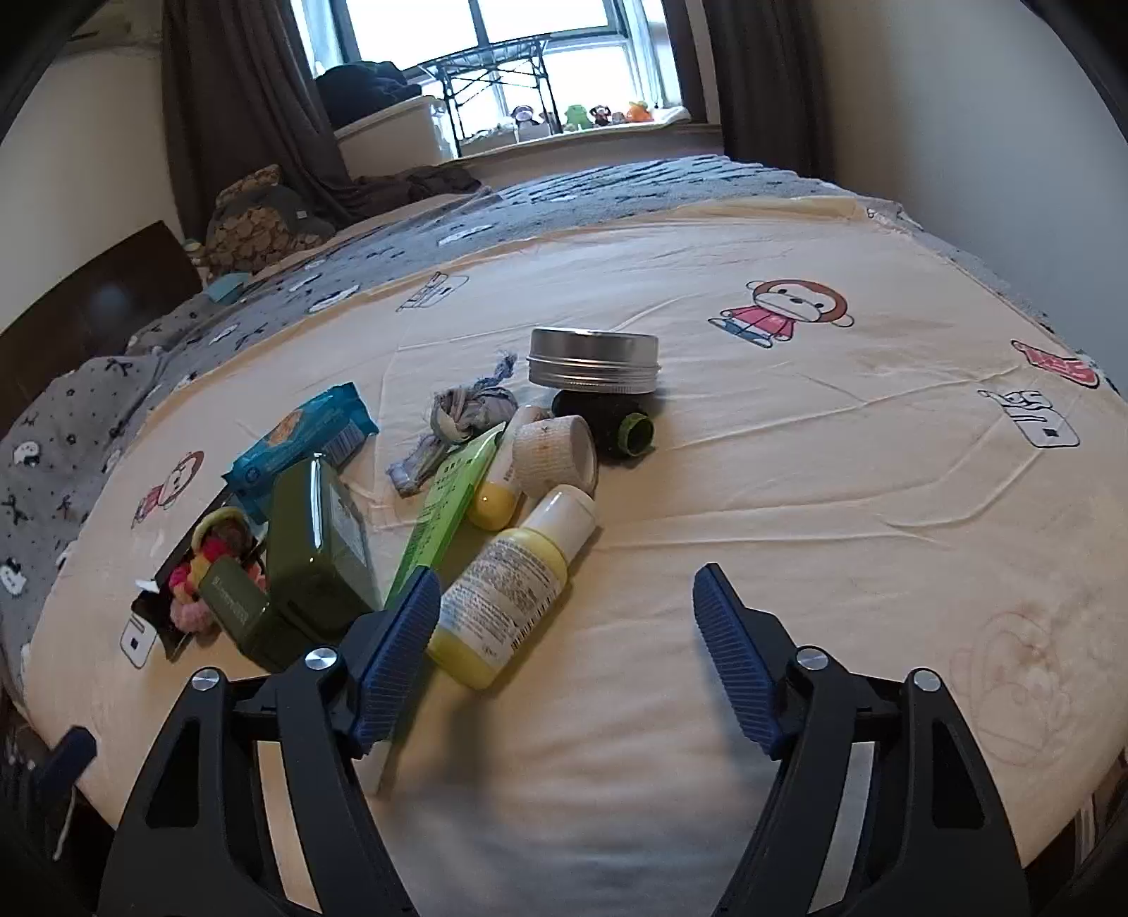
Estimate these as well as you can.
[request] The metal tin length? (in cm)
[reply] 6.2 centimetres
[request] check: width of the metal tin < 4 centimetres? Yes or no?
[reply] yes
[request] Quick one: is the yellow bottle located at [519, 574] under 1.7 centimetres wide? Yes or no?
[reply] no
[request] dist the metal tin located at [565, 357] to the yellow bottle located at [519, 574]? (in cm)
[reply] 10.5 centimetres
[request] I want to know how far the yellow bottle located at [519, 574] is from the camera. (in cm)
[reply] 13.7 centimetres
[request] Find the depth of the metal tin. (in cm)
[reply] 19.6 centimetres
